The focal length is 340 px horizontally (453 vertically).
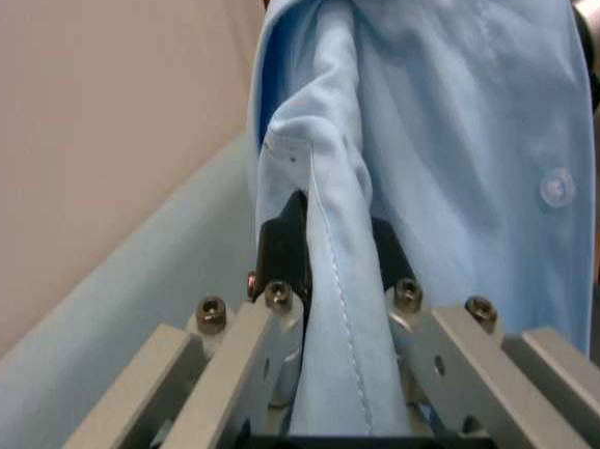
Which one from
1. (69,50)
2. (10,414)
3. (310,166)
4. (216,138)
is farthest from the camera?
(216,138)

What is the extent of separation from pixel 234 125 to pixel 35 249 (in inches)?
19.55

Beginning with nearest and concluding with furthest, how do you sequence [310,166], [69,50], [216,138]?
[310,166] < [69,50] < [216,138]

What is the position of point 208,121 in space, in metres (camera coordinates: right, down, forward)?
(-0.213, -0.178, 0.766)

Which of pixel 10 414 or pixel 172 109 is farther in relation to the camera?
pixel 172 109

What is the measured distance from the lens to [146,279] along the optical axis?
19.91 inches

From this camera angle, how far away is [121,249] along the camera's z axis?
526 millimetres

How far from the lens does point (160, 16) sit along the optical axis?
65.5cm

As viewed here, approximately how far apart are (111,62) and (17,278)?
29.7cm

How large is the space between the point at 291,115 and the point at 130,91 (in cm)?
57.0

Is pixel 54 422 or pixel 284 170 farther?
pixel 54 422

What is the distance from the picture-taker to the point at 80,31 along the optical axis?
0.513 meters

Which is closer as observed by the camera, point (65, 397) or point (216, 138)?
point (65, 397)

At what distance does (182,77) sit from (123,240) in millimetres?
292

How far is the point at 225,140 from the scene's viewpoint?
2.693 ft

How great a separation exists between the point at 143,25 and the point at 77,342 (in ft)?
1.459

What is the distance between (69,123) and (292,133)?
1.691ft

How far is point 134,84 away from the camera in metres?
0.599

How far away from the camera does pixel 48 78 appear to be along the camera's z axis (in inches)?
18.53

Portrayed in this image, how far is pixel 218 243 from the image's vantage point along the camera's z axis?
2.082 ft

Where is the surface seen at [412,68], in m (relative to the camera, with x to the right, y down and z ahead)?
(0.055, -0.058, 0.167)

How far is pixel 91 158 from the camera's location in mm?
526

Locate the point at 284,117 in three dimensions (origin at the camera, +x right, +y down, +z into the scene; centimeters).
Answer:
(-0.6, -3.1, 13.1)
